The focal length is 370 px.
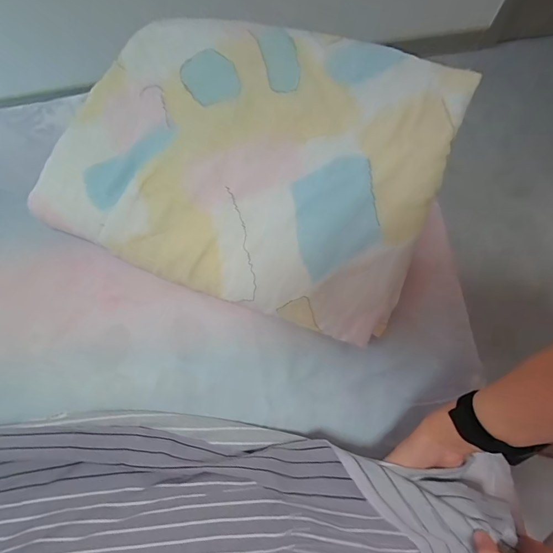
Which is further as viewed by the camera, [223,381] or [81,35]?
[81,35]

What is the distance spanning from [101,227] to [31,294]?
184 mm

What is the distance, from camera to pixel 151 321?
0.593 metres

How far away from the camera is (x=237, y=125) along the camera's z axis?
1.883 ft

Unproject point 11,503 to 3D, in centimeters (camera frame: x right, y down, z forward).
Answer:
(-38.5, 33.0, 49.4)

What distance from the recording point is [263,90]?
23.53 inches

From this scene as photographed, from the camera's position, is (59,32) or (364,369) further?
(59,32)

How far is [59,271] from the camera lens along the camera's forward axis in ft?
1.988

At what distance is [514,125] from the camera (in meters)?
1.567

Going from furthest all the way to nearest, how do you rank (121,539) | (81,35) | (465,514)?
(81,35)
(121,539)
(465,514)

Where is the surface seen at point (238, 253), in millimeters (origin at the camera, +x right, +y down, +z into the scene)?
(-57, -32, 538)

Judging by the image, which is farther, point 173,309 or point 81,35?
point 81,35

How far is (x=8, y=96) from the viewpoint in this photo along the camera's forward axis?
1245 millimetres

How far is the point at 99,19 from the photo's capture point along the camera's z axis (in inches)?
36.24

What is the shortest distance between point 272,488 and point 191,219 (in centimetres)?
38.2

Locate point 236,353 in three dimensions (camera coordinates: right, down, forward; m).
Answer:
(-0.065, 0.124, 0.573)

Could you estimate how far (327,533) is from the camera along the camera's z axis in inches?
18.58

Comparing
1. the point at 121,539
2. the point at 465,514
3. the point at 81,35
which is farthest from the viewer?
the point at 81,35

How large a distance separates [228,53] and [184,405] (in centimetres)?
57.2

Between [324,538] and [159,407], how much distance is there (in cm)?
29.6

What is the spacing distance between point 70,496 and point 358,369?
0.462 metres

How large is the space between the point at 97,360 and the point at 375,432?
448 millimetres

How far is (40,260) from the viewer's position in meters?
0.614
